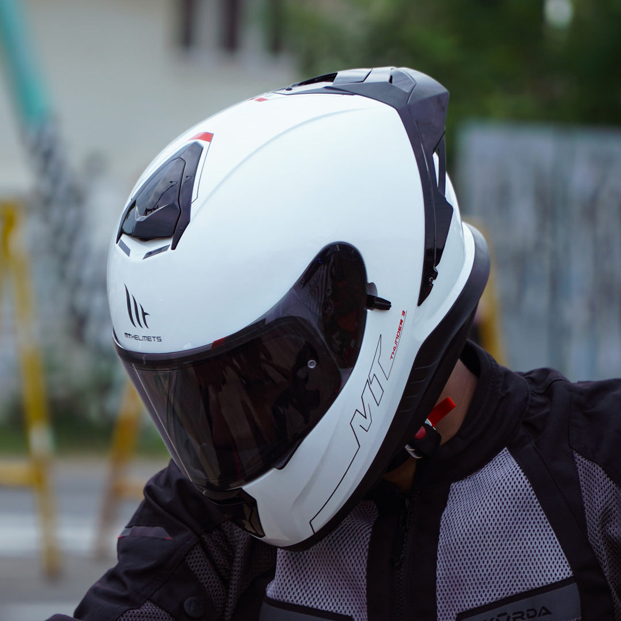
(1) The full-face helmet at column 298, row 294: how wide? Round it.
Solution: Approximately 23 cm
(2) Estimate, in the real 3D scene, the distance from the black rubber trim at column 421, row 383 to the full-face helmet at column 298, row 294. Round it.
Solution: Approximately 11 cm
